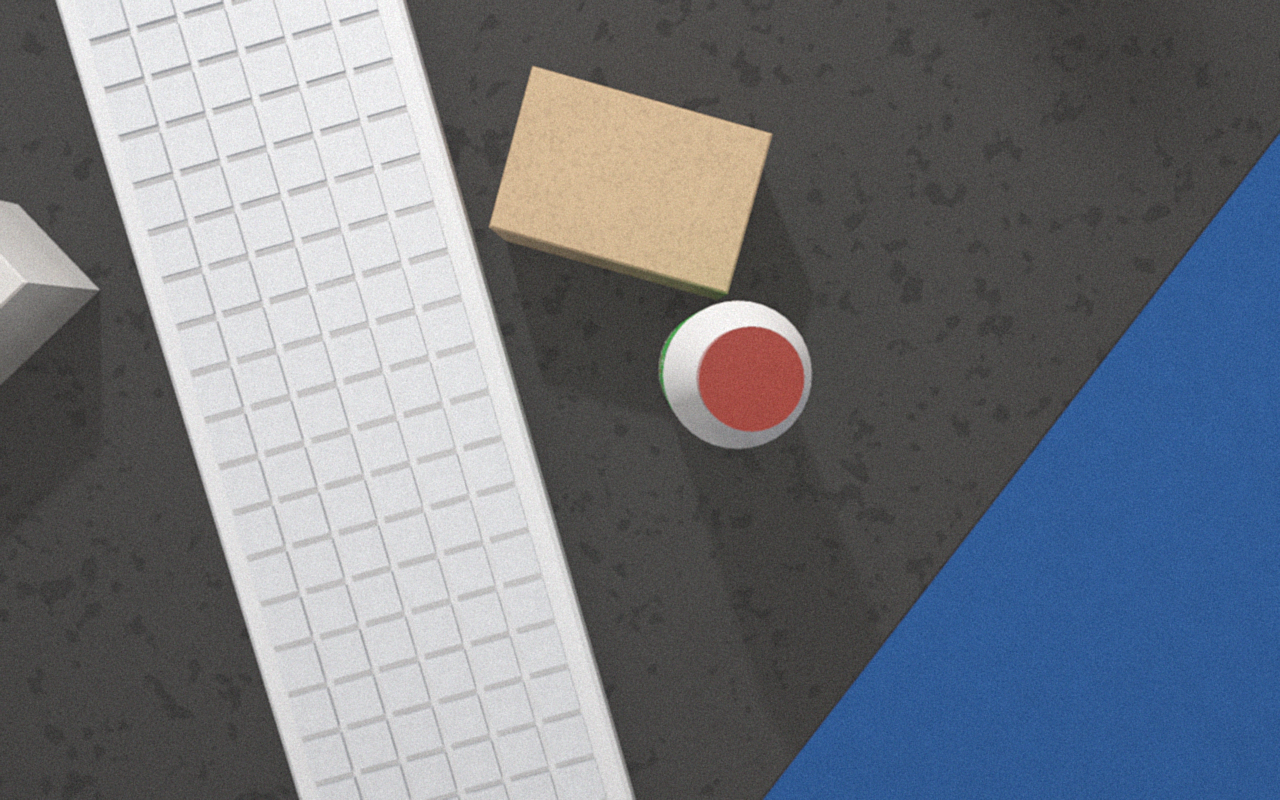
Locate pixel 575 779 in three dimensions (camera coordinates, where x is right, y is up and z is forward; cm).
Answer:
(-2.6, -15.2, 41.3)

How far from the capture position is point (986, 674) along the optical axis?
53.39 inches

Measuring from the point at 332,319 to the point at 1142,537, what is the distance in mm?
1241

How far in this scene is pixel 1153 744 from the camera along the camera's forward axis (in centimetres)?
136.1

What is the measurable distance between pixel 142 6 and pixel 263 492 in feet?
0.634

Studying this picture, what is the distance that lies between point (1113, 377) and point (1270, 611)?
374 mm

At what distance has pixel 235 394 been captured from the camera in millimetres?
405

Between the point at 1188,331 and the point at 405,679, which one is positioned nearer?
the point at 405,679

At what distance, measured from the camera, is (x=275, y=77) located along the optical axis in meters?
0.399

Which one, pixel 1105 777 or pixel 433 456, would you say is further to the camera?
pixel 1105 777

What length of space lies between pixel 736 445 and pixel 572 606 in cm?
12.2

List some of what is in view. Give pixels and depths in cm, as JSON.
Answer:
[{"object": "bottle", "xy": [736, 374], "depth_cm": 29.2}, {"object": "keyboard", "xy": [348, 397], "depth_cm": 40.5}]

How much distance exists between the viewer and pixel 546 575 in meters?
0.412

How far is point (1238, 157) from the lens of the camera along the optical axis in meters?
0.418

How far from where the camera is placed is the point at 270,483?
1.344 ft

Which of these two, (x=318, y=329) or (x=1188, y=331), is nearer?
(x=318, y=329)

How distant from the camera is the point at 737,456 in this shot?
424 mm

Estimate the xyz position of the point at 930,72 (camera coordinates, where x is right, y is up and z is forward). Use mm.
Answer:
(117, 132, 416)
